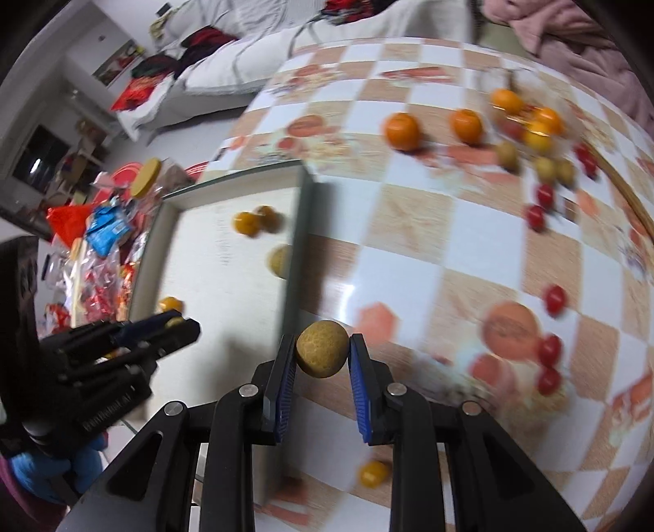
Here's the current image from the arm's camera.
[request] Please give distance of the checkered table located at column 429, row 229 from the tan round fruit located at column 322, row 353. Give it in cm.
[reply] 13.5 centimeters
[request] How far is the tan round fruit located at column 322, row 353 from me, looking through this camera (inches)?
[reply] 4.2 inches
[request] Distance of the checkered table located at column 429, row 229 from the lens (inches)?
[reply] 7.2 inches
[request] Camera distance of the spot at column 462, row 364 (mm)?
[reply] 148 millimeters
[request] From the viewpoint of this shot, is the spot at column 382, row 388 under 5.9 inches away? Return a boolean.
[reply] true
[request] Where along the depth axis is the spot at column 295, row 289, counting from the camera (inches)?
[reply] 7.7 inches
